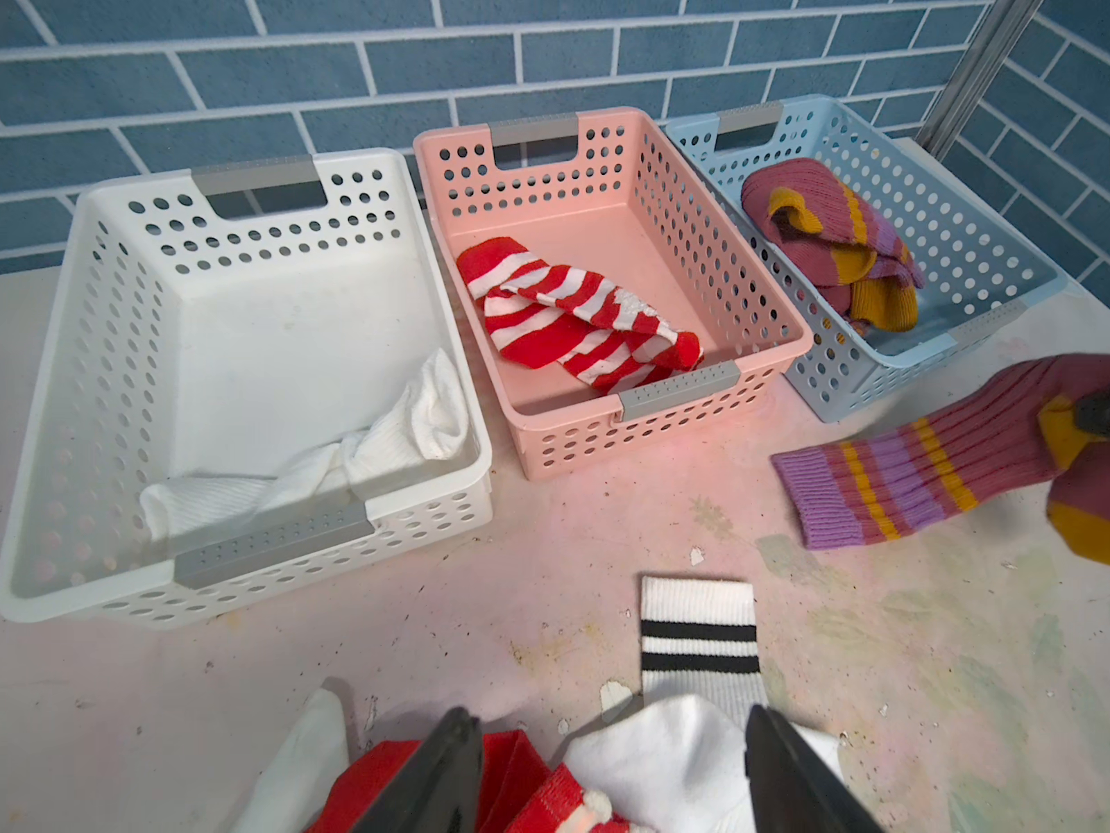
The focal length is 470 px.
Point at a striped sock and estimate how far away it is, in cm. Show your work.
Position in the image: (701, 637)
Opposite edges: (642, 651), (757, 651)
Apparent size = 757 - 642 = 115 px
Physical size ≈ 7.0 cm
Depth = focal length × physical size / apparent size = 470 × 7.0 / 115 = 28.6 cm
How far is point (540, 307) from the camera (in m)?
0.373
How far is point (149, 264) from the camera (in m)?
0.356
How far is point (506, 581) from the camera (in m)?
0.296
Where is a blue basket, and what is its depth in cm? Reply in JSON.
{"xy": [992, 275], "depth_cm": 39.1}
